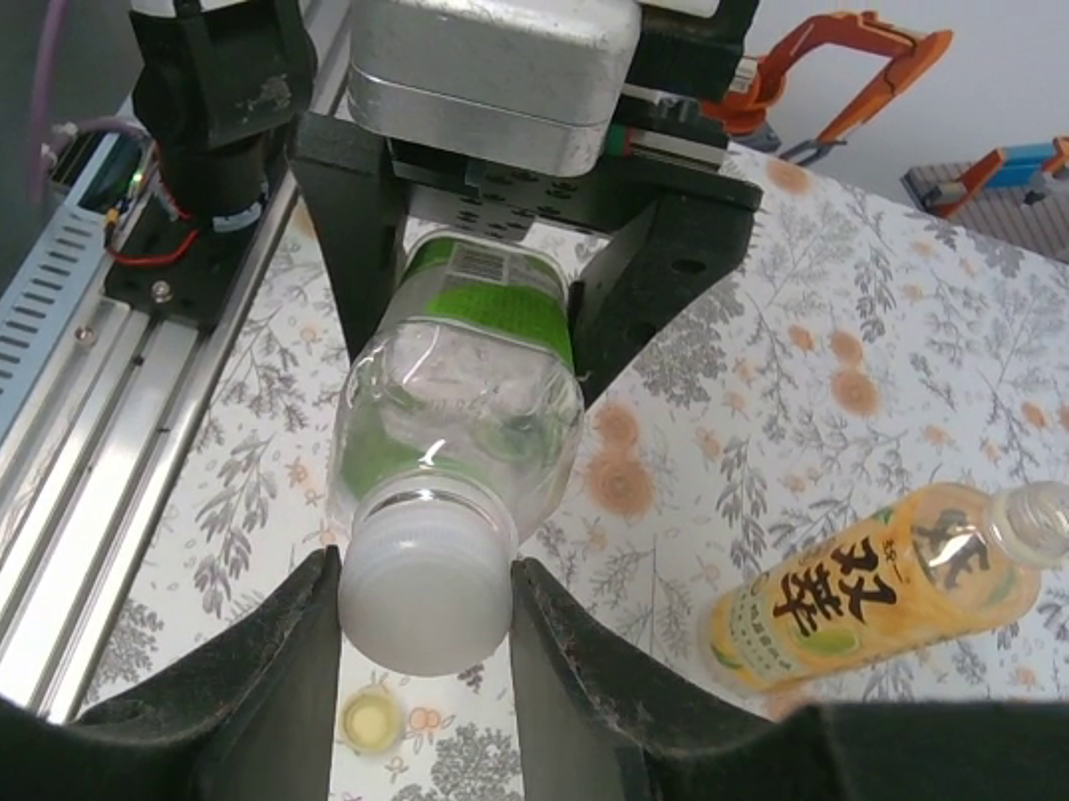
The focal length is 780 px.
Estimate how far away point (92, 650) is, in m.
0.38
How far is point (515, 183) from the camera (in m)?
0.20
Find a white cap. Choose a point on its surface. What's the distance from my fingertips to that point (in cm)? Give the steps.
Where the fingertips would meet: pixel (427, 574), depth ≈ 14.9 cm
White cap: pixel (426, 587), depth ≈ 13.9 cm
Ahead = object depth - fingertip depth = 13.9 - 14.9 = -1.0 cm
Right of the fingertips ≈ 0.0 cm
Down from the fingertips ≈ 0.1 cm
Total distance = √(ahead² + right² + down²) = √((-1.0)² + 0.0² + 0.1²) = 1.0 cm
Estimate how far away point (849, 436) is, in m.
0.56
